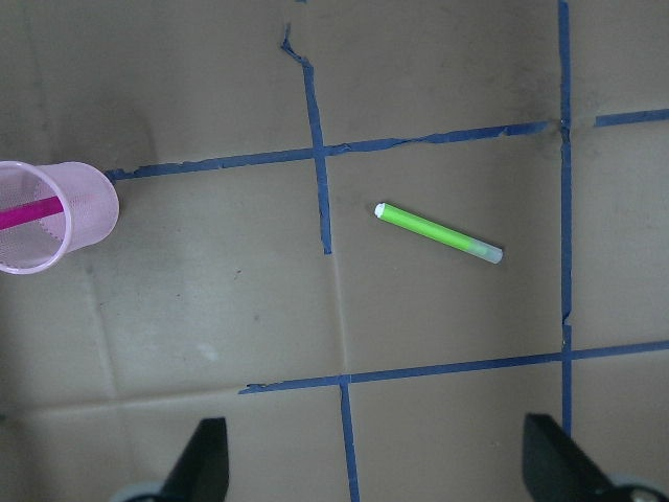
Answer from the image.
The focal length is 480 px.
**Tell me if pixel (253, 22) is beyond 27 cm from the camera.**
Yes.

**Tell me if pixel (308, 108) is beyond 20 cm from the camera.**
Yes.

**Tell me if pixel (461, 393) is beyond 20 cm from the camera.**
Yes.

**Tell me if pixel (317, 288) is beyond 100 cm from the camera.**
No.

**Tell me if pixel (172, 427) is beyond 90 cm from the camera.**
No.

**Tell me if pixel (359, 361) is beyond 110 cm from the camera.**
No.

